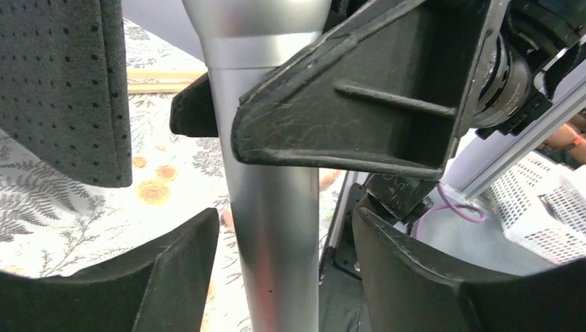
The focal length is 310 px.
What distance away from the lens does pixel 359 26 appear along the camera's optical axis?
8.8 cm

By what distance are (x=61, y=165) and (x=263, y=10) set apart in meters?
0.311

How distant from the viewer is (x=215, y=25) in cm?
8.1

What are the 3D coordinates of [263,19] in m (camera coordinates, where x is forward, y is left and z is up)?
(0.079, 0.007, 0.037)

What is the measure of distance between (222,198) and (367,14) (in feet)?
1.231

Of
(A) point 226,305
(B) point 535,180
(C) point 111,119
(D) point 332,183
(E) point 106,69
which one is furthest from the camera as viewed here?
(B) point 535,180

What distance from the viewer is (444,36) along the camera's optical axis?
0.109 metres

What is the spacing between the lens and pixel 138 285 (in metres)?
0.069

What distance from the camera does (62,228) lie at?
12.44 inches

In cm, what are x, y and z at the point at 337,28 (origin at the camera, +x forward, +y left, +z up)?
(8.7, -1.2, 3.8)

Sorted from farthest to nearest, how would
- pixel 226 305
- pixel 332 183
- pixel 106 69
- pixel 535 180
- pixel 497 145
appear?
pixel 535 180
pixel 497 145
pixel 332 183
pixel 226 305
pixel 106 69

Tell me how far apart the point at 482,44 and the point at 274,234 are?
9.9 centimetres

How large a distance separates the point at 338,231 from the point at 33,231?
0.371 m

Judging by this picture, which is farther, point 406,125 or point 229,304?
point 229,304

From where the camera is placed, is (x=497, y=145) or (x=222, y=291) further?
(x=497, y=145)

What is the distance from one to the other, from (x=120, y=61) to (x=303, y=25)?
219mm

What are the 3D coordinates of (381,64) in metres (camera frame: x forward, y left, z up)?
(0.098, -0.028, 0.032)

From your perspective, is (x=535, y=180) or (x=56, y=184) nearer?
(x=56, y=184)

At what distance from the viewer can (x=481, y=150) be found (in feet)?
2.235

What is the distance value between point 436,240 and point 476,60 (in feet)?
1.717

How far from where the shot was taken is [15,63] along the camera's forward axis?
27.3 centimetres

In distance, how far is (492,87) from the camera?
157 mm

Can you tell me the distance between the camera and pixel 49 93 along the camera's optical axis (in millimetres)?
261
